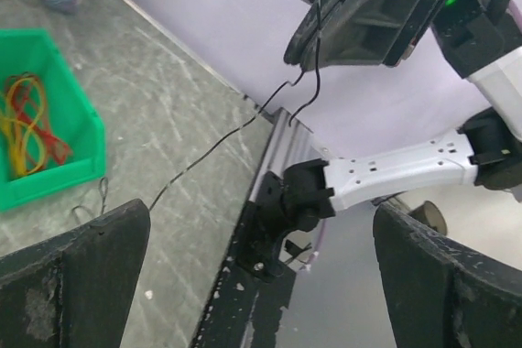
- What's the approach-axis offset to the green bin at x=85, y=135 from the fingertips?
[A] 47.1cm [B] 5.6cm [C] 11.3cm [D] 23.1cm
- [D] 23.1cm
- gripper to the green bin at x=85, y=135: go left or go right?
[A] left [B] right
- [A] left
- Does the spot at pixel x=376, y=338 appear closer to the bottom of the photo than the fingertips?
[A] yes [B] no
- [A] yes
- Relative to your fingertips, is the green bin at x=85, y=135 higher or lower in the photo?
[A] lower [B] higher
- [B] higher
